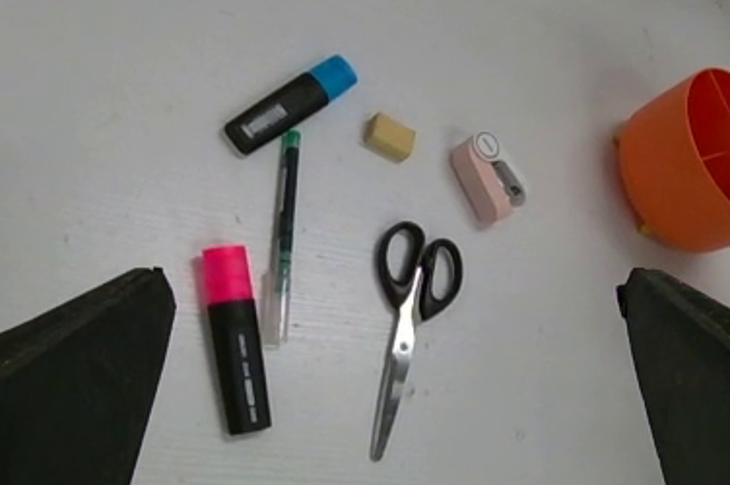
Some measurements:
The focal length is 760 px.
What is the forward (approach-axis) distance from the jaw tips to the marker at column 290, row 105, in cm?
Answer: 27.8
If the hand keeps moving straight where it points, how far until the fingertips are level with the highlighter at column 233, row 342, in cm?
Answer: 12.1
Left of the end effector or right of it, where's the marker at column 290, row 105?
Answer: left
